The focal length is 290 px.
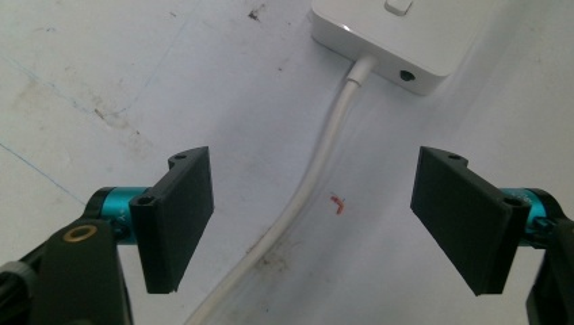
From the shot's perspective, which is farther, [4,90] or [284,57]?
[4,90]

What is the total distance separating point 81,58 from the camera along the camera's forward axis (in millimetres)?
210

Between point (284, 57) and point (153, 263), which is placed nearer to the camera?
point (153, 263)

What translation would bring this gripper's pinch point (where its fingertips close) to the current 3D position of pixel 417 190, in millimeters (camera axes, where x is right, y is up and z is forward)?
(44, -4, 7)

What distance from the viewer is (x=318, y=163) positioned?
17.9cm

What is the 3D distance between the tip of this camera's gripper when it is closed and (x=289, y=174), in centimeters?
7.0

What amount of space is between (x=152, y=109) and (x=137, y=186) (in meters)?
0.05

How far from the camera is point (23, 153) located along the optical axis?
0.21m

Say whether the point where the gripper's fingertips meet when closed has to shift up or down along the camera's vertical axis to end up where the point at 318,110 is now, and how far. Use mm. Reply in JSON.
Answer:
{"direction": "up", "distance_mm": 40}

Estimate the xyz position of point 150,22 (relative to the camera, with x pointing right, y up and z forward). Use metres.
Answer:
(-0.096, 0.099, 0.206)

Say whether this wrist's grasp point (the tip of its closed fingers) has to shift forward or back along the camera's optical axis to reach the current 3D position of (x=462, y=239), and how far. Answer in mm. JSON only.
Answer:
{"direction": "back", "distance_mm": 29}

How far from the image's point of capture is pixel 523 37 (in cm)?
17.5

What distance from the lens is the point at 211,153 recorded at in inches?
7.48

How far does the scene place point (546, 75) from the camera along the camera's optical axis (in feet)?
0.56

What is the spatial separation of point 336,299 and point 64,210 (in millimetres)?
189

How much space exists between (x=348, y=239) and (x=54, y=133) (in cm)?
21.4

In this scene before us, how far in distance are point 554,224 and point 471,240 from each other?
0.02 m

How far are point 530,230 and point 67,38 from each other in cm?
28.5

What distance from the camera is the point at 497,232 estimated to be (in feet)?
0.24

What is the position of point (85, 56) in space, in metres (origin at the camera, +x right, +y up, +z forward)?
(-0.145, 0.077, 0.210)

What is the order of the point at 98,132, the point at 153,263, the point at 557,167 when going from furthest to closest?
the point at 98,132, the point at 557,167, the point at 153,263

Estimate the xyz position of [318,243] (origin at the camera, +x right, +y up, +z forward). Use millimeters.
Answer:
(19, -48, 176)

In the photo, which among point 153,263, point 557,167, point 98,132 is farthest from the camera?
point 98,132

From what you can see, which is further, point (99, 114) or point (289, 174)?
point (99, 114)

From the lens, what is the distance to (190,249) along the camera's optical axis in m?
0.09

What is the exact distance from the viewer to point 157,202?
0.238ft

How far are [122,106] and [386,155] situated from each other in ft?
0.59
